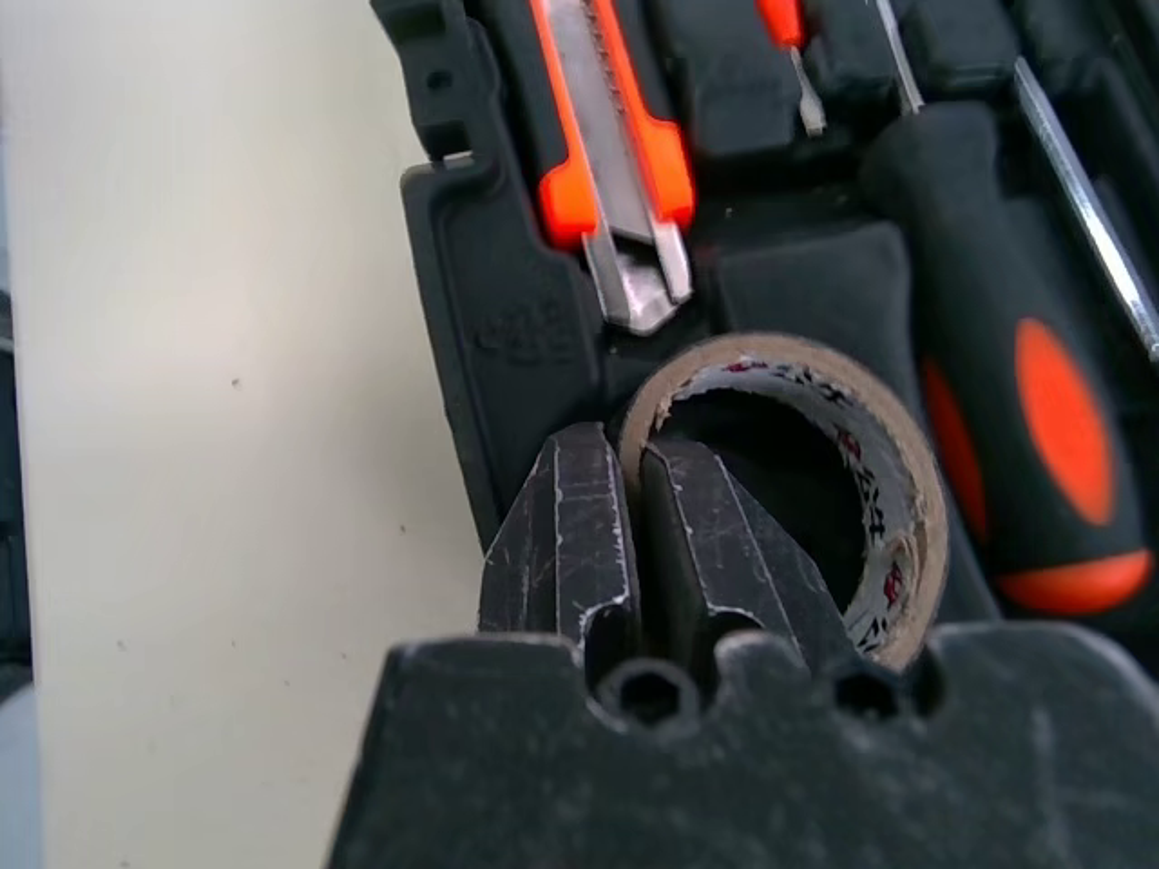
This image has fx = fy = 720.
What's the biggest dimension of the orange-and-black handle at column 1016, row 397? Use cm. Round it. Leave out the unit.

9

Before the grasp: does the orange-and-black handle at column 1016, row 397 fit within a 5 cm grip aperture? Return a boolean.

true

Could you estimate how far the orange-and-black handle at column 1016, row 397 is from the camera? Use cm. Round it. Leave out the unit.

12

